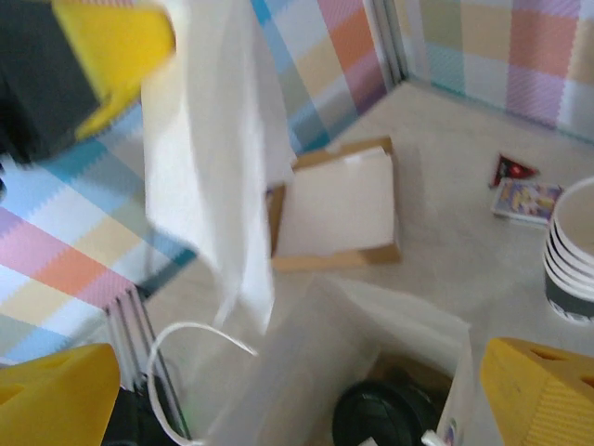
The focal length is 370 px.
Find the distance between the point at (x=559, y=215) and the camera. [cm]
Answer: It's roughly 31.5 cm from the lens.
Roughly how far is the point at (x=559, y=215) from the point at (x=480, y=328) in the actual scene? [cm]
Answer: They're about 19.5 cm apart.
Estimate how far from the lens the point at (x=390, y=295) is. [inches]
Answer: About 10.1 in from the camera.
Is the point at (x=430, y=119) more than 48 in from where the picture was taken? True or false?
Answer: False
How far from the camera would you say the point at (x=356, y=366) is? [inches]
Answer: Depth: 16.1 in.
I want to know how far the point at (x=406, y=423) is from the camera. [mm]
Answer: That's 303 mm.
